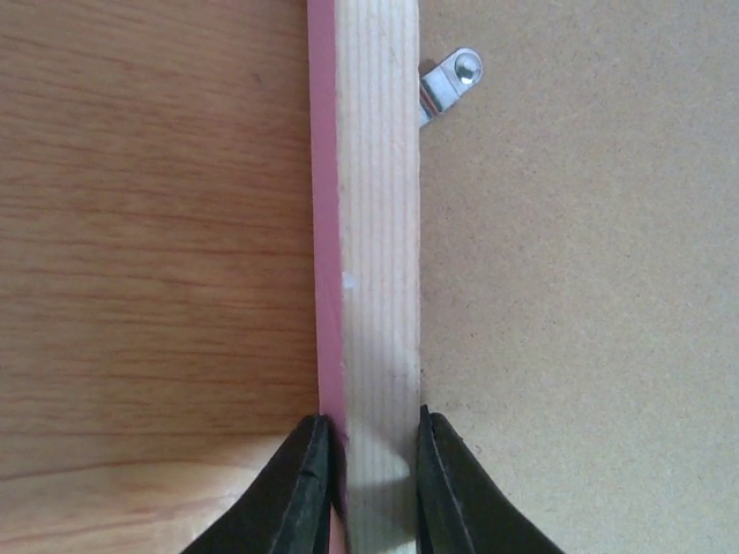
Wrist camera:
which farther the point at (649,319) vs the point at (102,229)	The point at (649,319)
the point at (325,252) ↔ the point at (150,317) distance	1.5 inches
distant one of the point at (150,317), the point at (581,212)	The point at (581,212)
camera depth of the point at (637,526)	5.1 inches
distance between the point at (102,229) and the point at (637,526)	6.2 inches
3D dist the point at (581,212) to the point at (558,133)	0.8 inches
